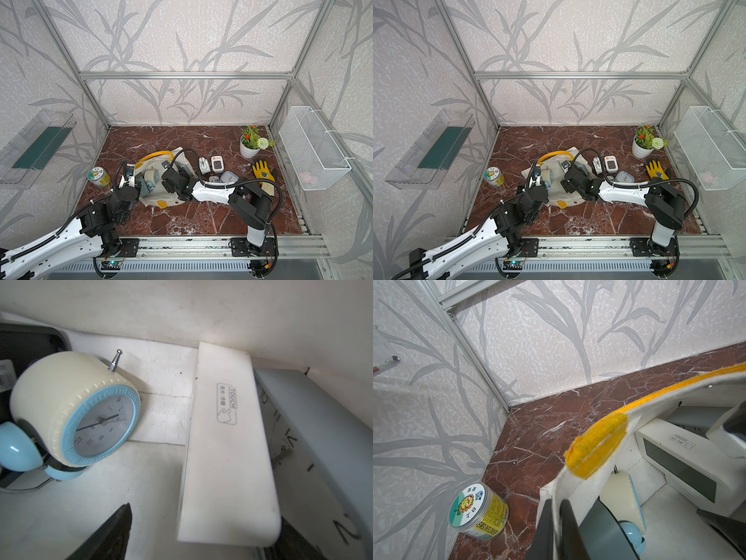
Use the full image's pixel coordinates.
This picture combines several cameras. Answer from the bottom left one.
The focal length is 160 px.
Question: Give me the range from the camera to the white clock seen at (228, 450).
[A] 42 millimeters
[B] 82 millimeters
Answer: [B]

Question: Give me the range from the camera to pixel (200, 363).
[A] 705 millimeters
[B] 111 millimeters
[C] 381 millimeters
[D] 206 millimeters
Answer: [B]

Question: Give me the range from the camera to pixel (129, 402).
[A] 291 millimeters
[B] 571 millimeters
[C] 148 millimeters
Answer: [C]

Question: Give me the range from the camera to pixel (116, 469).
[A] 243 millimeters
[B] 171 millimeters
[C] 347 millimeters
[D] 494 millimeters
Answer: [B]

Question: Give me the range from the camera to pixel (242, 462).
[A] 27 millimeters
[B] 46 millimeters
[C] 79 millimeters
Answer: [C]

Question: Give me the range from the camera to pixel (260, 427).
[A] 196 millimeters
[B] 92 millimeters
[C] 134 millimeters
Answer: [B]

